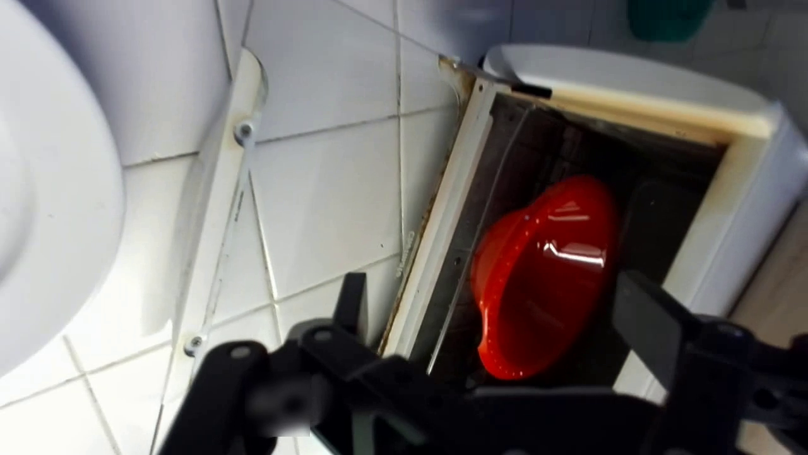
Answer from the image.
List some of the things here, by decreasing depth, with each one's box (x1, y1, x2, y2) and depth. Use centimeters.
- red bowl: [471, 176, 619, 380]; 37.2 cm
- white metal bracket: [162, 49, 268, 404]; 22.6 cm
- white plate: [0, 0, 124, 376]; 20.7 cm

